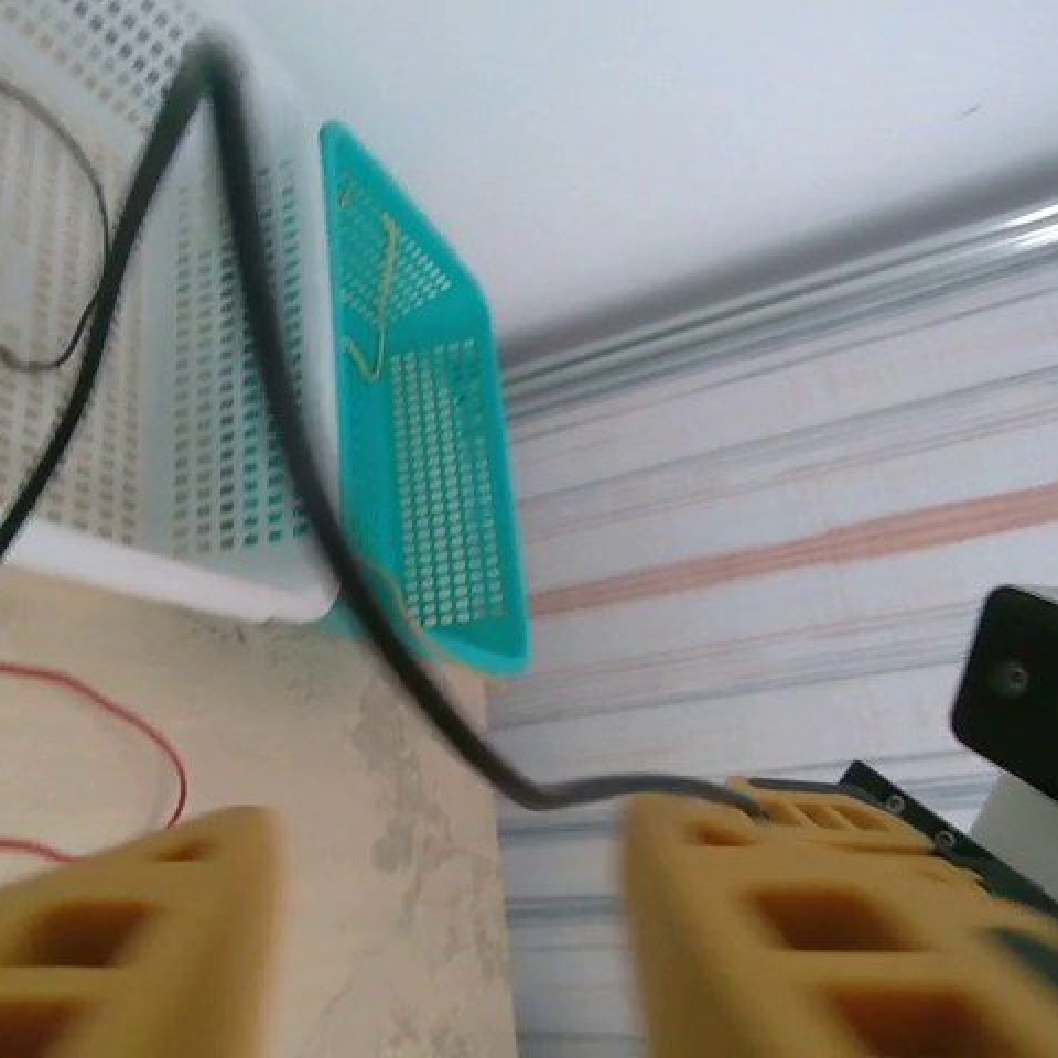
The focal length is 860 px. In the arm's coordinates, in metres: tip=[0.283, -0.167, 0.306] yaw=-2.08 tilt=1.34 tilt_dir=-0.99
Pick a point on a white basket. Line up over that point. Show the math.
White basket: pixel (170, 501)
Where the gripper would land: left of the image
Offset right in the image ~ 0.192 m
Offset up in the image ~ 0.248 m
Image right, in the arm's axes = (cos(yaw), sin(yaw)) = (cos(-2.08), sin(-2.08)) = (-0.487, -0.873)
Image up, in the arm's axes = (-sin(yaw), cos(yaw)) = (0.873, -0.487)
Move = offset right * image right + offset up * image up = 0.192 * (-0.487, -0.873) + 0.248 * (0.873, -0.487) = (0.123, -0.288) m
Target = tip + move = (0.283, -0.167) + (0.123, -0.288) = (0.406, -0.455) m
Distance to move = sqrt(0.123**2 + (-0.288)**2) = 0.313 m
Lined up to begin with (within 0.02 m)? 0.313 >= 0.02, so no
